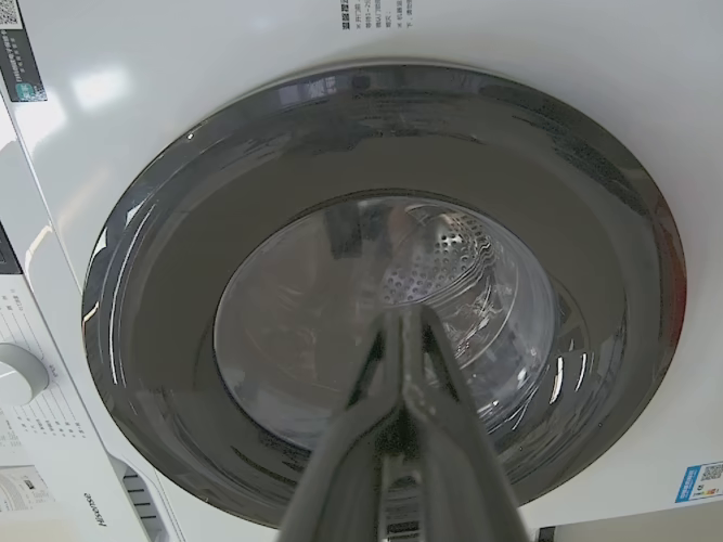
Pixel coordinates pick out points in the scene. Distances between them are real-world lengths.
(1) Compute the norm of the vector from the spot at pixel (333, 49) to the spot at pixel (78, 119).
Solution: 17.7 centimetres
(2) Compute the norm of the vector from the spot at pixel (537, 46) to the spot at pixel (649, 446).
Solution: 43.9 centimetres
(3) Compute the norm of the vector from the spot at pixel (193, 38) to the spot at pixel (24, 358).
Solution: 31.8 centimetres
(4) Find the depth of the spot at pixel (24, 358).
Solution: 47.1 centimetres
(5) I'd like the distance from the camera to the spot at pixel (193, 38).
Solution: 32.8 centimetres
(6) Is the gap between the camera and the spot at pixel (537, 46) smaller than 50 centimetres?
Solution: yes
